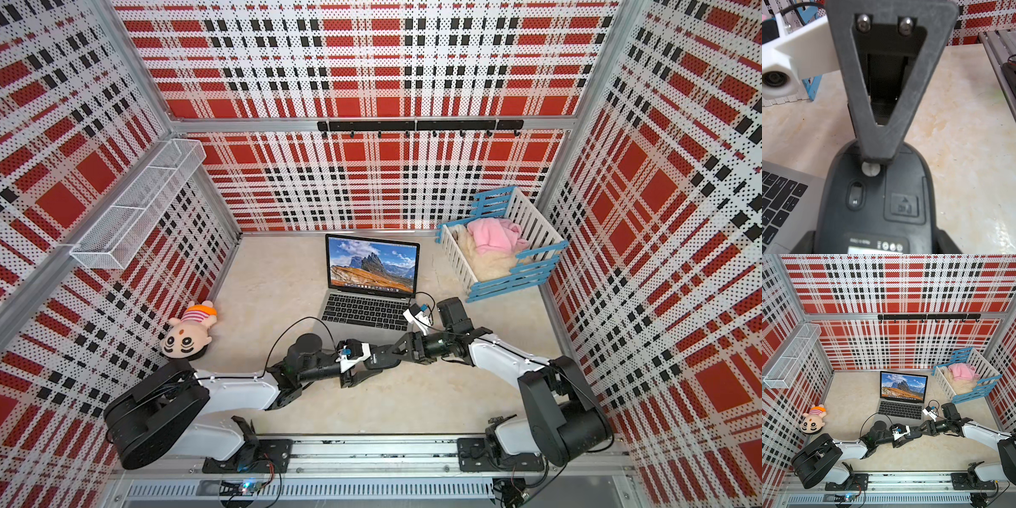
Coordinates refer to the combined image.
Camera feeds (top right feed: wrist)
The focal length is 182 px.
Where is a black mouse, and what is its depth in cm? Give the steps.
Pixel: (874, 217)
Endpoints: (817, 222), (935, 222)
Apparent size = 935 − 817 = 118 px
Real size ≈ 5.2 cm
Distance from the camera = focal length × real size ÷ apparent size = 182 × 5.2 ÷ 118 = 8.0 cm
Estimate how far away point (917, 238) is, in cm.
7.6
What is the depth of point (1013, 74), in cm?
33.6
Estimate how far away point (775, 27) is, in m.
0.130
